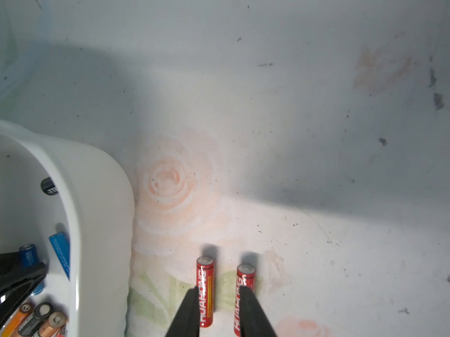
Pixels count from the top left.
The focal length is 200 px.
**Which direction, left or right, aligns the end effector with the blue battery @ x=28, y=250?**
Left

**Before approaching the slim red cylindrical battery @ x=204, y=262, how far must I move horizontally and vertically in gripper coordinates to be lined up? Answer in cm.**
Left: 0.6 centimeters, down: 2.8 centimeters

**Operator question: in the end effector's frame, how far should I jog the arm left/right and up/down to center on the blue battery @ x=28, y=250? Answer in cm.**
Left: 16.8 centimeters, down: 4.5 centimeters

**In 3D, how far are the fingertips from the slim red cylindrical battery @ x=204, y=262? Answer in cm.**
Approximately 5.1 centimeters

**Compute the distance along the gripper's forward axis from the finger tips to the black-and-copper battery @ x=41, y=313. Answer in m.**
Approximately 0.049 meters

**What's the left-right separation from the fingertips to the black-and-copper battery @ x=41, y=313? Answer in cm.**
Left: 16.0 centimeters

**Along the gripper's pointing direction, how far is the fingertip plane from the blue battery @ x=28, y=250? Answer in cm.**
Approximately 7.0 centimeters

